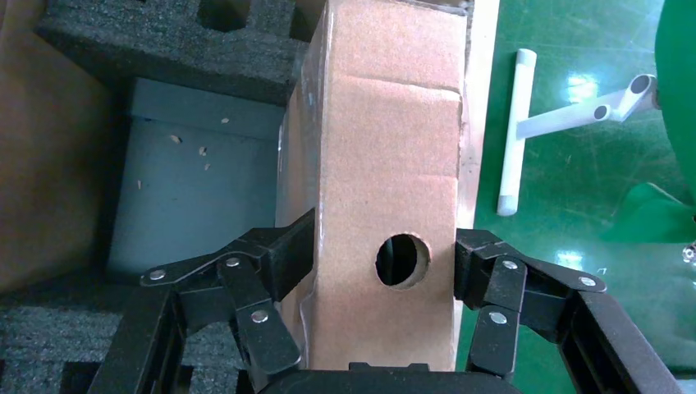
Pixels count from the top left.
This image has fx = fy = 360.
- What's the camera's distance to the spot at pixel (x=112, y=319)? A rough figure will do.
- 29 centimeters
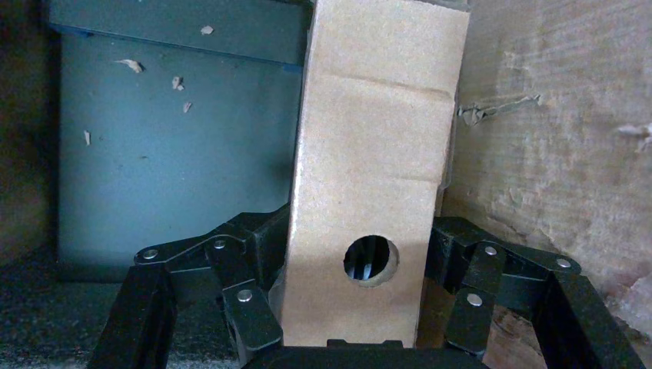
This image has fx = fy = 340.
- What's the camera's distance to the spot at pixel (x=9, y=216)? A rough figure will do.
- 22 centimeters
